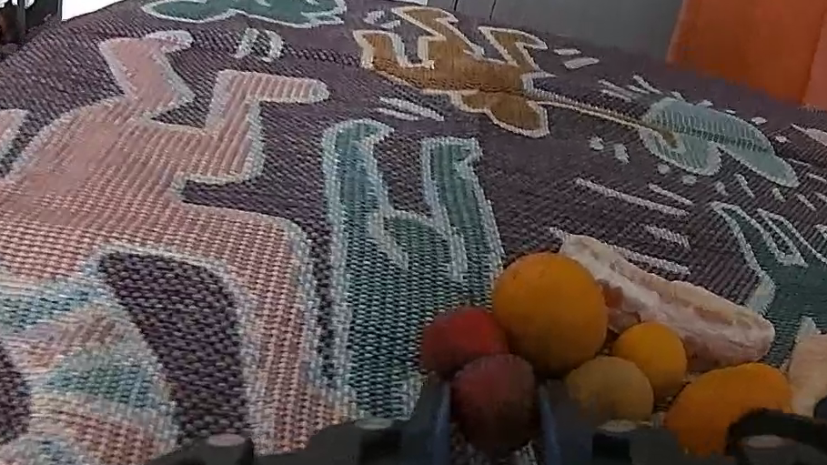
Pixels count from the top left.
If only the left half of the picture were blacked out, would the pale peeled strip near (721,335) be mostly blacked out too?
Answer:
No
To crop this photo so the pale peeled strip is cut out but the large round orange near (549,307) stays in, which side should be trimmed: left or right?
Answer:
Right
